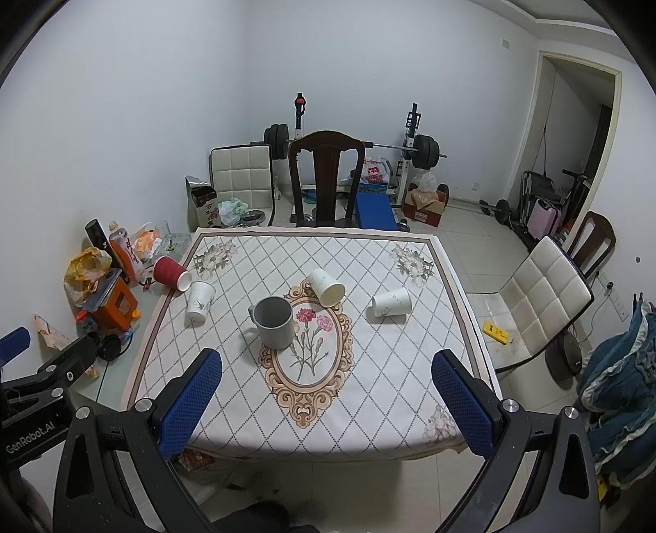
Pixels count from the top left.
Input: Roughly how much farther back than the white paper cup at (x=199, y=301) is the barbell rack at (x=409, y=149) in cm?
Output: 136.3 cm
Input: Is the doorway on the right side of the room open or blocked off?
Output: It's open.
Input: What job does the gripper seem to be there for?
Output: Probably picking up or arranging cups
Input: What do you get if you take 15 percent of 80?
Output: 12
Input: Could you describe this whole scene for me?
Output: A gripper with blue pads reaches toward a table covered with a white floral cloth, where several cups and a grey mug are scattered. White padded chairs and dark wooden chairs stand around it, with assorted clutter along the left wall. Behind the table are a barbell on a rack and an open doorway in a white-walled room.
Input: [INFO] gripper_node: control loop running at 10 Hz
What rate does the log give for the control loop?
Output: The control loop is running at 10 Hz.
